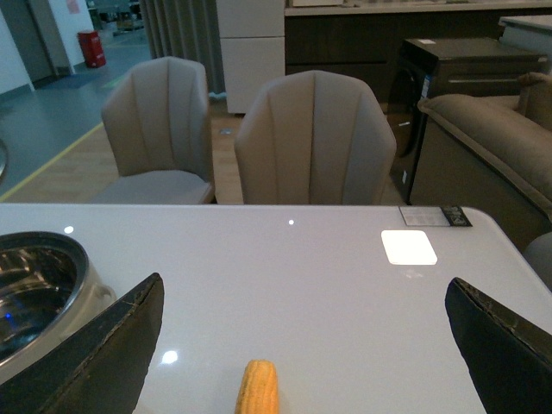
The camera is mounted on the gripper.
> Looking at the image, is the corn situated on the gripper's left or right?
left
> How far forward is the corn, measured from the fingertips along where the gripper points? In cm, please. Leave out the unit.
13.9
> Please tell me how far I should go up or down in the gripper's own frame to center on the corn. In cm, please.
28.3 down
